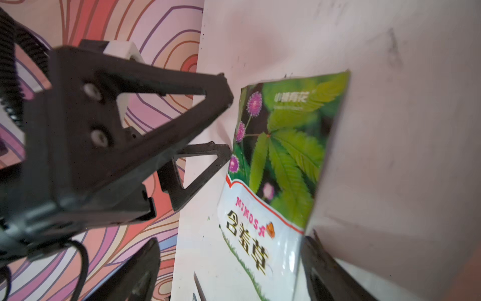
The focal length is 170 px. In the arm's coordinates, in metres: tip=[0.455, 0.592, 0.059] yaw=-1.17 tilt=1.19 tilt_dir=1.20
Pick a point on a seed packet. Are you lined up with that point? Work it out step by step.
Seed packet: pixel (288, 110)
Going straight down, the gripper lands at: (285, 238)
Offset right in the picture ≈ 0.014 m
Offset up in the picture ≈ 0.081 m
Picture right, in the arm's axes = (cos(yaw), sin(yaw)) = (cos(-1.17), sin(-1.17)) = (0.390, -0.921)
Picture up, in the arm's axes = (-sin(yaw), cos(yaw)) = (0.921, 0.390)
Move = offset right · picture right + offset up · picture up = 0.014 · (0.390, -0.921) + 0.081 · (0.921, 0.390) = (0.080, 0.019) m
Goal = tip + move = (0.455, 0.592) + (0.080, 0.019) = (0.535, 0.611) m
Distance to move = √(0.080² + 0.019²) = 0.082 m
Lined up (within 0.02 m)? 0.082 ≥ 0.02, so no
